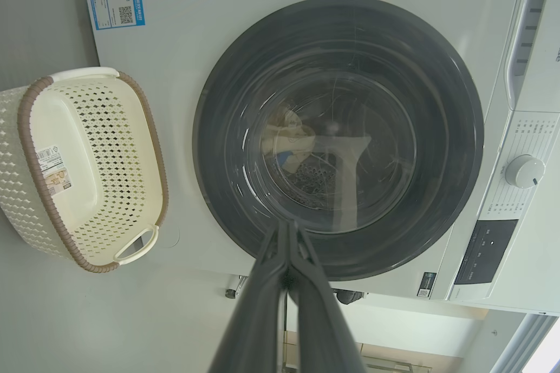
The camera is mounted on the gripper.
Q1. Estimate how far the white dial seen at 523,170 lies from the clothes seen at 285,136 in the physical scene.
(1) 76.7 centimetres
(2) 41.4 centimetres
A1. (2) 41.4 centimetres

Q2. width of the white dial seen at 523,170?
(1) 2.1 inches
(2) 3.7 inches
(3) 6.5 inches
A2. (1) 2.1 inches

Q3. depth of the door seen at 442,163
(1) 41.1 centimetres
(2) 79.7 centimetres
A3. (1) 41.1 centimetres

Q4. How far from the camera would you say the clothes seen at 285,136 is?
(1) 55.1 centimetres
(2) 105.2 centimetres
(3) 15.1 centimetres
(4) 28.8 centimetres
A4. (1) 55.1 centimetres

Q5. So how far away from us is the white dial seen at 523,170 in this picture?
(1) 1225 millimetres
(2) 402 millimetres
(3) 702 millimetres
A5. (2) 402 millimetres

